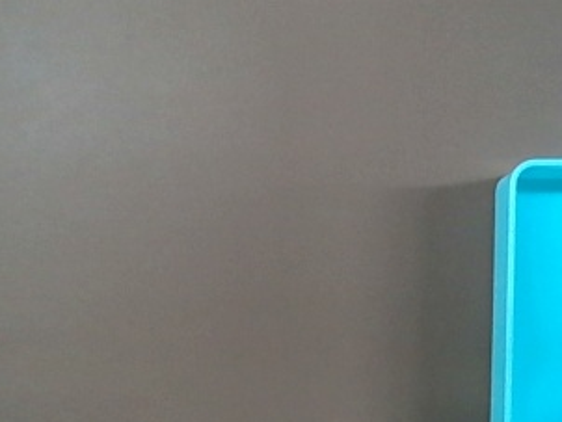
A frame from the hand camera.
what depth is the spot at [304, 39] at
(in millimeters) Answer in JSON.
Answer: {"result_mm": 530}
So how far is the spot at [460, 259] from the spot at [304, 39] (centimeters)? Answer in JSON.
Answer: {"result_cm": 19.8}
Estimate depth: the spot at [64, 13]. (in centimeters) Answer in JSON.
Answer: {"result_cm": 54.9}
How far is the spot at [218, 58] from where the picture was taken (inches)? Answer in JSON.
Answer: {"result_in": 21.2}
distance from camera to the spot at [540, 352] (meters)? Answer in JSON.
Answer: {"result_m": 0.524}
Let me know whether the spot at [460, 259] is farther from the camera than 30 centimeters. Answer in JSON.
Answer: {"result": true}
